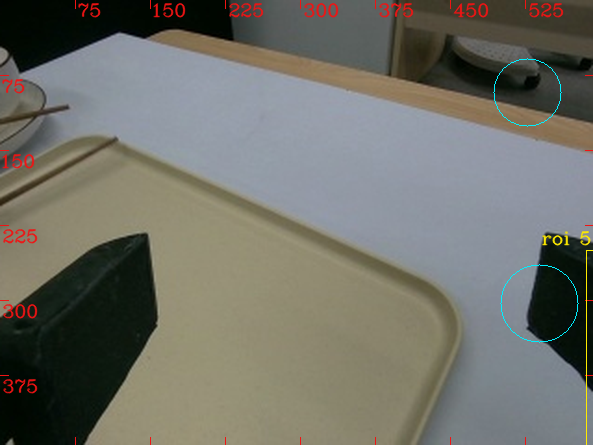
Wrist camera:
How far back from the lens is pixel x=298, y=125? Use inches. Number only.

15.7

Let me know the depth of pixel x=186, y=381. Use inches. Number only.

8.5

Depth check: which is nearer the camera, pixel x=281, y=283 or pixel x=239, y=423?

pixel x=239, y=423

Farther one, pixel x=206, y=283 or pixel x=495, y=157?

pixel x=495, y=157

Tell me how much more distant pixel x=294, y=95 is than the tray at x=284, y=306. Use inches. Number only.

7.8

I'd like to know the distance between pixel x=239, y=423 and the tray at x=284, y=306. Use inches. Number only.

2.8

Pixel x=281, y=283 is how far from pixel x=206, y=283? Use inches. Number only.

1.9

